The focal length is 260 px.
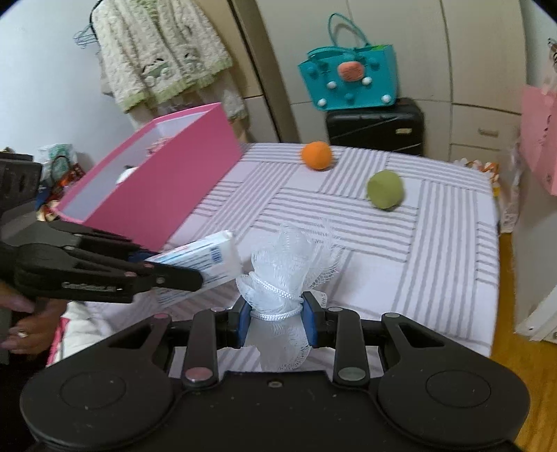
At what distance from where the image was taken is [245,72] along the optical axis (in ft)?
3.59

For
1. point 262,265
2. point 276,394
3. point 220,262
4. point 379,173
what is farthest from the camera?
point 379,173

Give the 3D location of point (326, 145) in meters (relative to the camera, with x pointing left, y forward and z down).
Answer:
(-0.071, 0.333, -0.131)

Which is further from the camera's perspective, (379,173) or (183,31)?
(183,31)

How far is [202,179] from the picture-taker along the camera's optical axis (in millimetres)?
378

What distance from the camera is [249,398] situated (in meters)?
0.05

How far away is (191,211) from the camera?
0.37 meters

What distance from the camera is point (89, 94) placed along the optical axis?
3.458 feet

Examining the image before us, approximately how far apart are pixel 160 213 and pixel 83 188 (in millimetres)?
209

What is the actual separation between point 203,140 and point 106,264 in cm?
27.4

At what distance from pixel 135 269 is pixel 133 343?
9.3cm

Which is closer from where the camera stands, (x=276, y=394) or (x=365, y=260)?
(x=276, y=394)

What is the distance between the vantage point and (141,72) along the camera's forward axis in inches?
30.14

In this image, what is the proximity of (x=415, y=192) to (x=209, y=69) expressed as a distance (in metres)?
1.10

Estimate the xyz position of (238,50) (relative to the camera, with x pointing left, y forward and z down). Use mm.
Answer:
(175, 1003, -926)

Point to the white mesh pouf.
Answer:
(292,257)

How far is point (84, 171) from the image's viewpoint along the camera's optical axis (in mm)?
1186

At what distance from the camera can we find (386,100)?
69.1 centimetres
